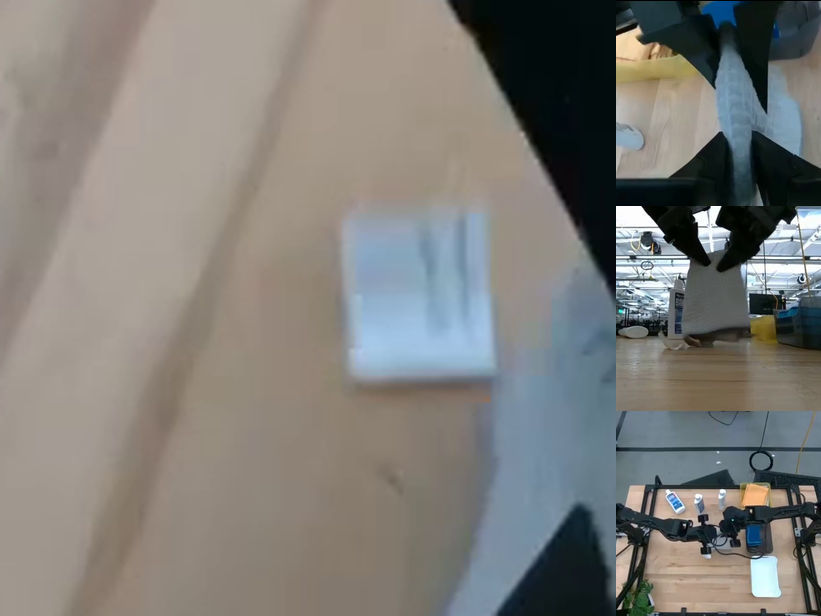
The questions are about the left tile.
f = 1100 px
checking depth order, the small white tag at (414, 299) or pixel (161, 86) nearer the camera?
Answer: small white tag at (414, 299)
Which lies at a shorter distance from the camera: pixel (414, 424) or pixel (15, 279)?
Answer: pixel (414, 424)
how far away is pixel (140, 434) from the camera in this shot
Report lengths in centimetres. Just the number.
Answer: 27.3
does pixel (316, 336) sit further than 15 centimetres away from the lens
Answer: Yes.
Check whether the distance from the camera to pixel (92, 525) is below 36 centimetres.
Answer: Yes.
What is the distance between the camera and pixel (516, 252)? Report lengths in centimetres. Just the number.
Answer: 26.7
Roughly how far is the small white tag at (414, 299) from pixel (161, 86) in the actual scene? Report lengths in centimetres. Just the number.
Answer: 9.4
